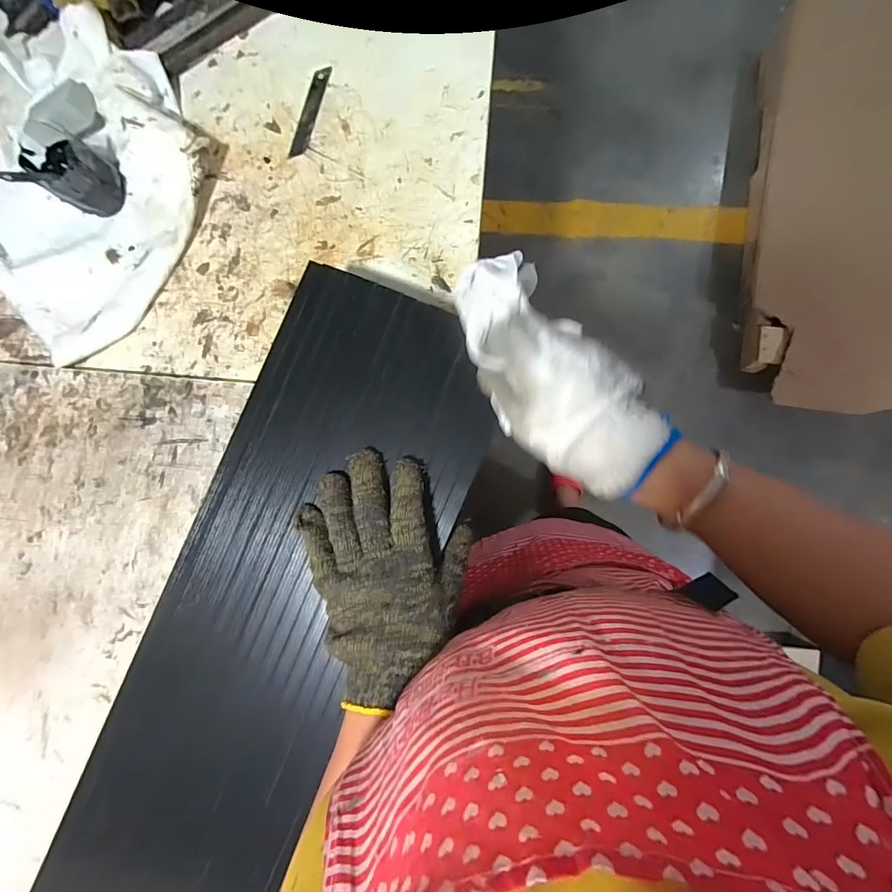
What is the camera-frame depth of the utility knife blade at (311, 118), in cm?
44.1
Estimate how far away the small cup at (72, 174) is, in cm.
42.5
